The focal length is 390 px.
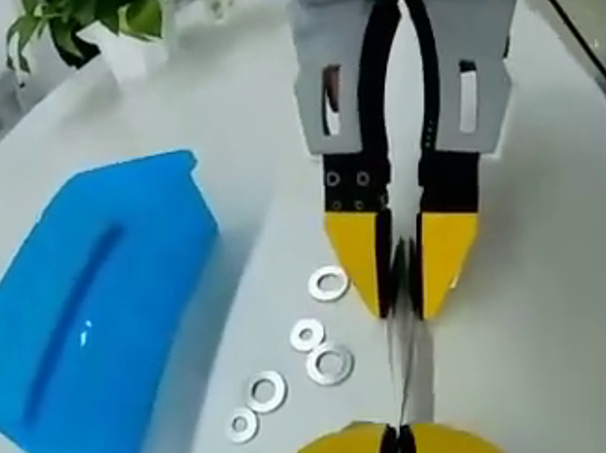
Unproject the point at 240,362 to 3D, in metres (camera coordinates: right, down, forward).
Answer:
(-0.030, 0.060, 0.168)

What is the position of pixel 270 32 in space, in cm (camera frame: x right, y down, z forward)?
(-6.3, -29.4, 55.0)

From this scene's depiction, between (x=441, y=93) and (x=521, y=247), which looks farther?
(x=521, y=247)

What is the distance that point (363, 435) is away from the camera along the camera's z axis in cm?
9.8

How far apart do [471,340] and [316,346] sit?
6.5 centimetres

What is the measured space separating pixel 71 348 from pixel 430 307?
20.9 cm

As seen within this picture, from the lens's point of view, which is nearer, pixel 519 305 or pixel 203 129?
pixel 519 305

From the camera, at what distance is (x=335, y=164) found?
0.147 meters

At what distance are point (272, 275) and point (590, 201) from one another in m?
0.176

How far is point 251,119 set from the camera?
1.098 ft

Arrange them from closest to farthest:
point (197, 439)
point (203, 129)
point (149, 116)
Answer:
point (197, 439)
point (203, 129)
point (149, 116)

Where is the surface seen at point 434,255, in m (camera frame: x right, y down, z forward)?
(0.048, 0.011, 0.139)

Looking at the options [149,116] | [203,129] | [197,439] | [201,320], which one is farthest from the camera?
[149,116]

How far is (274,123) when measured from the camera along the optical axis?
317 mm

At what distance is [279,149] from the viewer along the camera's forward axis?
0.285 meters

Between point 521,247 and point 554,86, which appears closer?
point 521,247

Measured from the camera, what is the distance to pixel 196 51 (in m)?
0.594

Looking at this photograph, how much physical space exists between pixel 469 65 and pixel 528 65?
24.3cm

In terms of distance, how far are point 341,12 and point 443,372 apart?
14.4 cm

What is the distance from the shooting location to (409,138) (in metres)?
0.252

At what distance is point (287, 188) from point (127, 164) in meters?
0.105

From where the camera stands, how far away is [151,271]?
0.584 feet

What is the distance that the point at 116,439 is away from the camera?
0.450 feet
